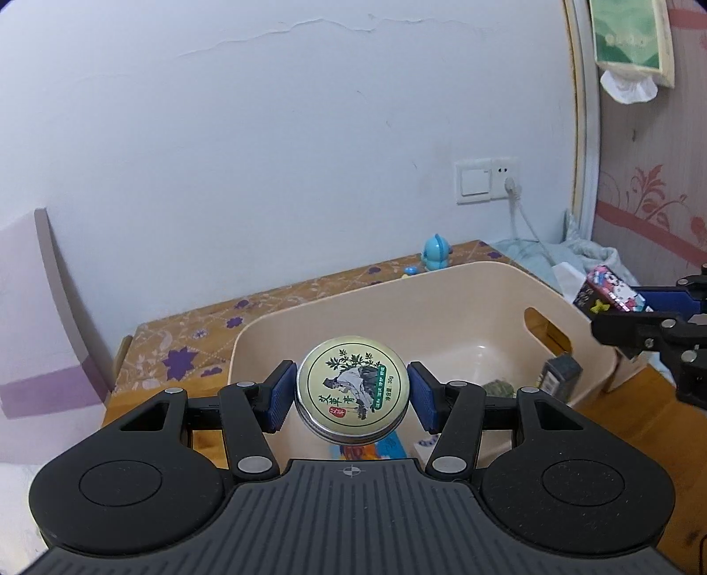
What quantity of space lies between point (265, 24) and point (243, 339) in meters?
0.480

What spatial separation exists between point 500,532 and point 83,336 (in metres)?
0.753

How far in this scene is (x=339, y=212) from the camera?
1.890ft

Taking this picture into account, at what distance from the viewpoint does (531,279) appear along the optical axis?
12.08 inches

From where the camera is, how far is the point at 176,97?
40.1 centimetres

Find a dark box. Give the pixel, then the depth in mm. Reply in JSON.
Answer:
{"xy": [559, 373], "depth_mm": 202}

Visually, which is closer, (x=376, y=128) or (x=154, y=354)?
(x=154, y=354)

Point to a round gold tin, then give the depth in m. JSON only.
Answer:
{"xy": [352, 389], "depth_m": 0.128}

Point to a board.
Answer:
(32, 309)

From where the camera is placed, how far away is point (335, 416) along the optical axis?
0.397 feet

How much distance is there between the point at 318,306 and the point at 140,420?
0.250 m

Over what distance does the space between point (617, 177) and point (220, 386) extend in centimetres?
93.4

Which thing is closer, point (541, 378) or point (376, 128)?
point (541, 378)

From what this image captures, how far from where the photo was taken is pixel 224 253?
54.9 centimetres

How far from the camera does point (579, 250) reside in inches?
24.62

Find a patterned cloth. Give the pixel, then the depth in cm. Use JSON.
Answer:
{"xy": [177, 349], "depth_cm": 47.2}

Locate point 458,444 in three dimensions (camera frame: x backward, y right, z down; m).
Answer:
(-0.068, 0.025, 0.036)

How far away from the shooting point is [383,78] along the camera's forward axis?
0.480 metres

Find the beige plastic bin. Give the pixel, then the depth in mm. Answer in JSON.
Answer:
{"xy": [442, 292], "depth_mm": 354}

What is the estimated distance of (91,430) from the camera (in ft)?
1.580

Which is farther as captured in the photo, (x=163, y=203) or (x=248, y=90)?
(x=163, y=203)

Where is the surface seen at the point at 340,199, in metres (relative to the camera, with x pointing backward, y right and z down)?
(-0.566, -0.023, -0.160)
